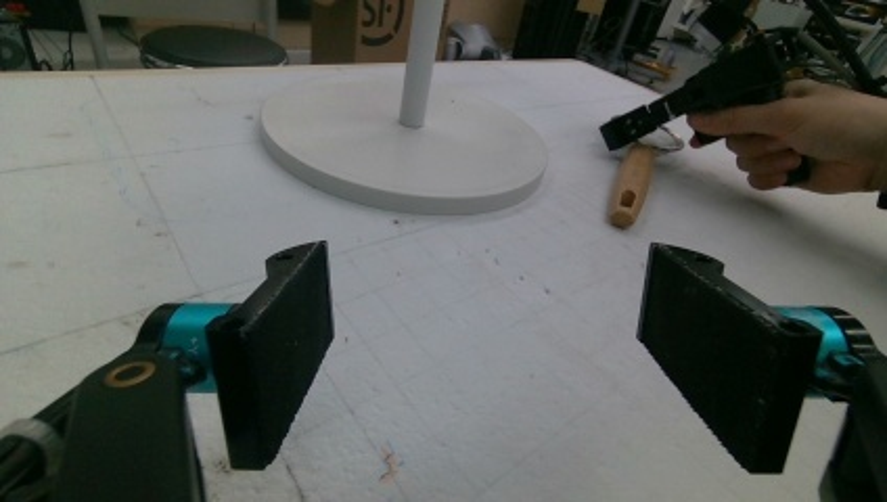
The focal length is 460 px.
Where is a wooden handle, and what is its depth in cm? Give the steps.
Location: (637, 168)
Endpoints: (615, 181), (647, 191)
Size in the image = √((647 − 615)² + (191 − 181)²) = 34 px
Physical size ≈ 2.4 cm
Distance from the camera = focal length × physical size ÷ size in the image = 460 × 2.4 ÷ 34 = 32.5 cm
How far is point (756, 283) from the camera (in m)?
0.282
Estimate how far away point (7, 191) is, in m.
0.217
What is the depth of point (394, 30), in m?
1.773
